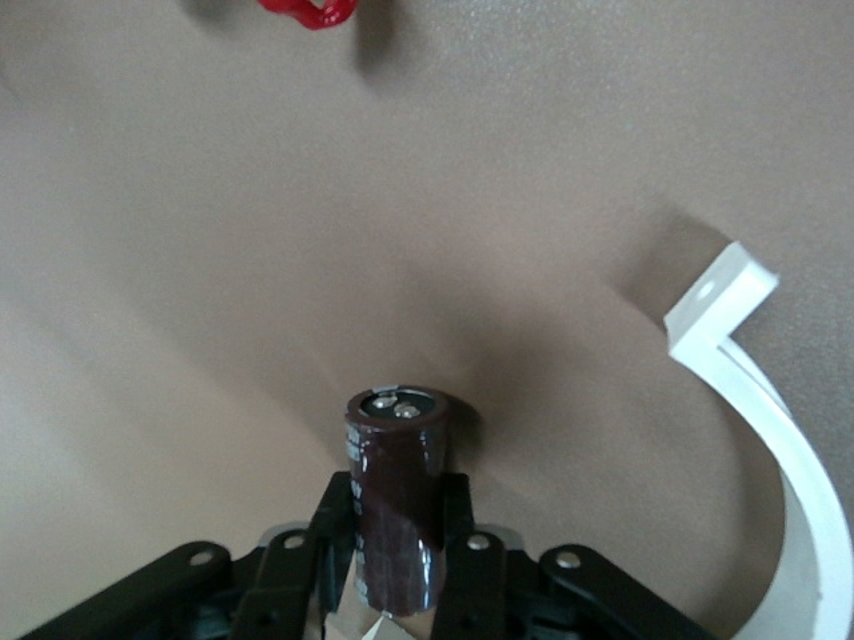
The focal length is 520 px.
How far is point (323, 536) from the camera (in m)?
0.123
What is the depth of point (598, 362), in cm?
14.5
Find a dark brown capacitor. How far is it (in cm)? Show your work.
Position in the image: (395, 423)
Edge pixels: (392, 613), (397, 387)
Span in pixels = √((397 - 392)² + (613 - 387)²) = 226 px
True span ≈ 6.5 cm
Distance = focal length × true span / span in pixels = 520 × 6.5 / 226 = 15.0 cm
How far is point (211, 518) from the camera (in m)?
0.214
